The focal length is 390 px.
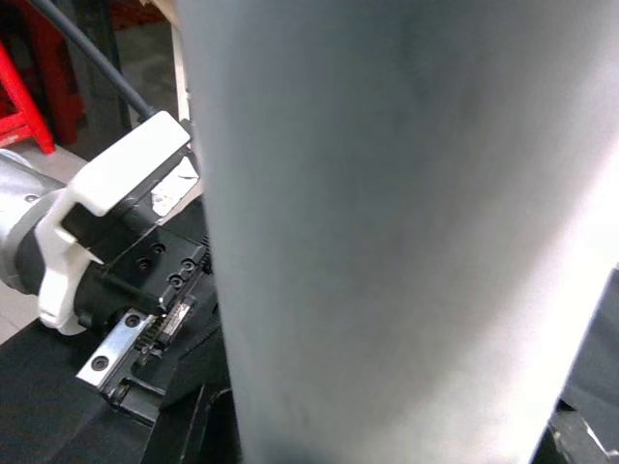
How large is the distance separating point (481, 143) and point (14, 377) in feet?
0.864

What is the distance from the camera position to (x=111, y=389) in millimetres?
153

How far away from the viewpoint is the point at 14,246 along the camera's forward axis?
0.618 feet

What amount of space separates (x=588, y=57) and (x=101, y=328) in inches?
7.04

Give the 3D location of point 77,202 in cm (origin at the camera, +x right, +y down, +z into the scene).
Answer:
(-7.4, -0.8, 12.2)

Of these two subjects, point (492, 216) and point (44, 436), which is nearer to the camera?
point (492, 216)

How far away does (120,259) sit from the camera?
0.512 ft

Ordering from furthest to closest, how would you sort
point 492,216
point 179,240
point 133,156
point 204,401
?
point 179,240 → point 133,156 → point 204,401 → point 492,216

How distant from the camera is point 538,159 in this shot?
0.040 meters

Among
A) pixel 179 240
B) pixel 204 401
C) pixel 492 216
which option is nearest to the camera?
pixel 492 216

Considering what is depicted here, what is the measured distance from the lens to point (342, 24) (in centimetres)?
3.6

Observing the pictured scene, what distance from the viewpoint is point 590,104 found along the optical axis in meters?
0.038

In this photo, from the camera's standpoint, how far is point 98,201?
11.7 centimetres

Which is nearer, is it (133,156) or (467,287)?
(467,287)

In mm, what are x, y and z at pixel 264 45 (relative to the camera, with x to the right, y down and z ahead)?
(-5, -18, 38)

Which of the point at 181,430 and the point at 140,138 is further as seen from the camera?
the point at 140,138

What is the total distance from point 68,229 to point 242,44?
120 millimetres

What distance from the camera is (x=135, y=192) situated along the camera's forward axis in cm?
13.1

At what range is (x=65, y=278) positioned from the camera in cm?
14.9

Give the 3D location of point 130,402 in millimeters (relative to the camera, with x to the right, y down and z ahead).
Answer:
(-74, 70, 157)

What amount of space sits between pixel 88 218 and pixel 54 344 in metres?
0.140

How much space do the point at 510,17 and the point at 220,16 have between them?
2.7cm

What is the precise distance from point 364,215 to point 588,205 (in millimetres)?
25
